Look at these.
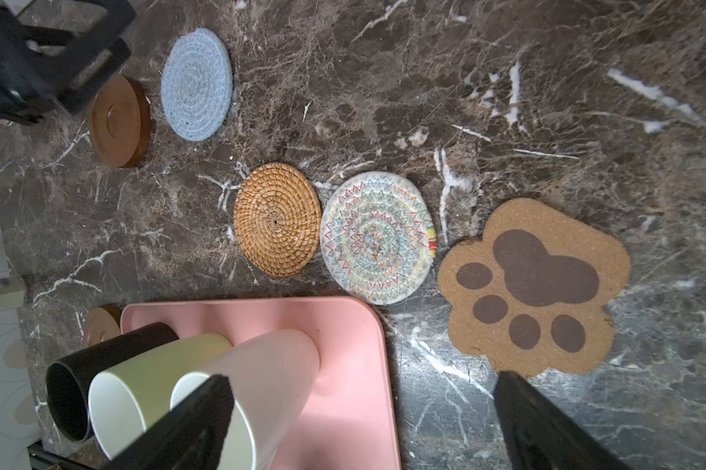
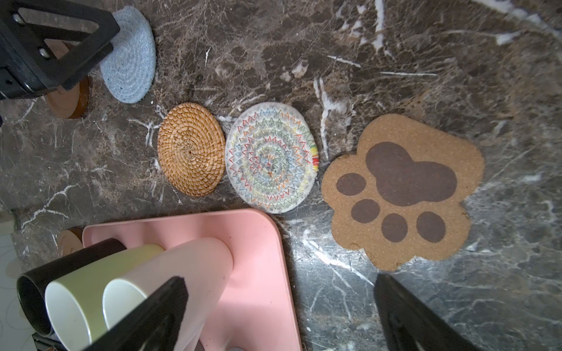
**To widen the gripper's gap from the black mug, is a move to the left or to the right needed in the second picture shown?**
Right

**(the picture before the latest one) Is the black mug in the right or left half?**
Left

